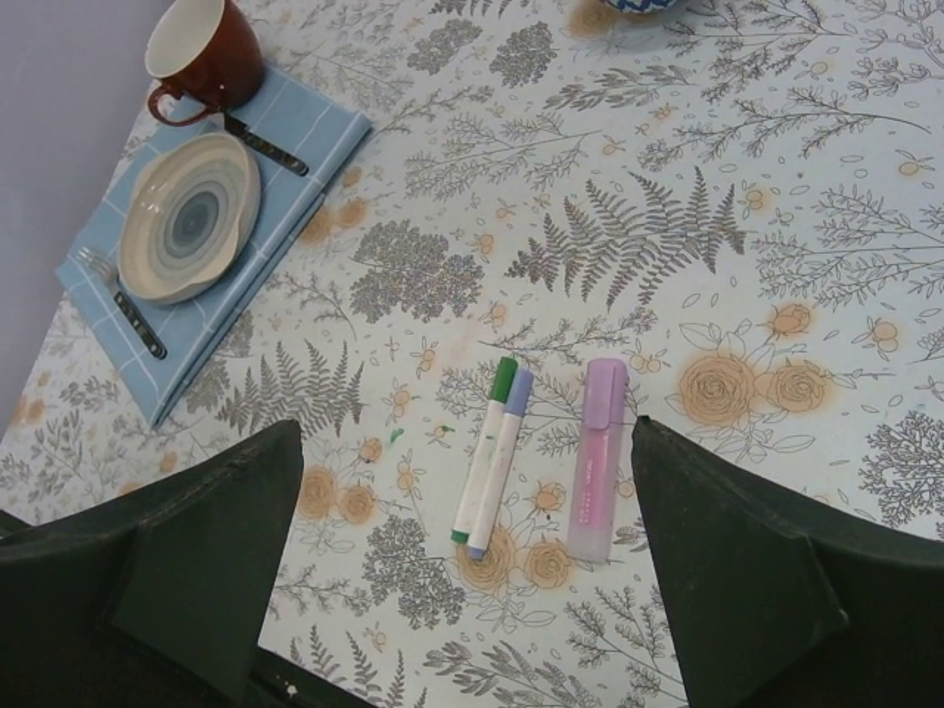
Is the thick pale-pink marker at x=605, y=387 more than 0.043 meters in width? -> No
how long is the thick pale-pink marker at x=605, y=387 actually, not in the image
Answer in meters. Reply in plain English. -> The longest side of the thick pale-pink marker at x=605, y=387 is approximately 0.116 meters.
